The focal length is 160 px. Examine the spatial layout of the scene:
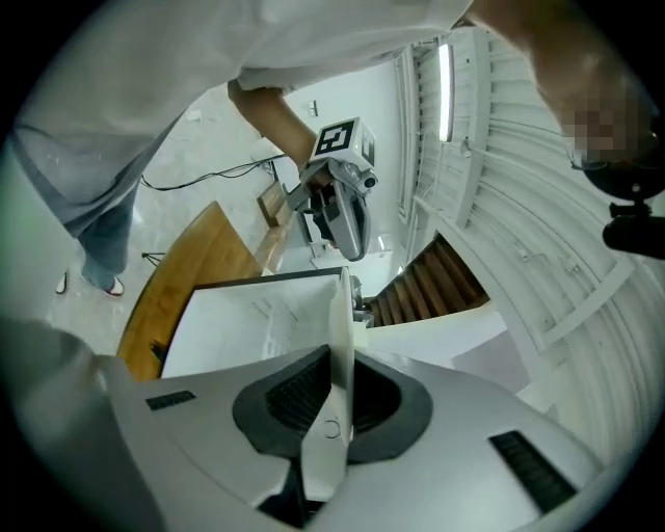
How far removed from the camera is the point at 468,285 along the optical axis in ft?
5.922

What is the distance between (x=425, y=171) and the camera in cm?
277.3

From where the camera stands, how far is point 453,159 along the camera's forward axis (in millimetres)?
1865

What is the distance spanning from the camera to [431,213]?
8.265ft

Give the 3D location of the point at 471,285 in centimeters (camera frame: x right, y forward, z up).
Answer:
(190.4, 177.8, -23.2)

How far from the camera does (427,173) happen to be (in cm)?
271.3

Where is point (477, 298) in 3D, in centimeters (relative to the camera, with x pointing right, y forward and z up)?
(188.9, 163.5, -39.9)

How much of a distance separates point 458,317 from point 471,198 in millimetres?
1657

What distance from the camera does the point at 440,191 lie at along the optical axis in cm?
245.6

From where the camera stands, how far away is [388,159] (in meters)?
3.095

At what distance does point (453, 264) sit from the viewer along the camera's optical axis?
211.5 cm

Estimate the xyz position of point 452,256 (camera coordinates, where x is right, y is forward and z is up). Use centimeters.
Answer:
(191.7, 220.1, 20.3)

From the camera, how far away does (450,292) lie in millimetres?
2087
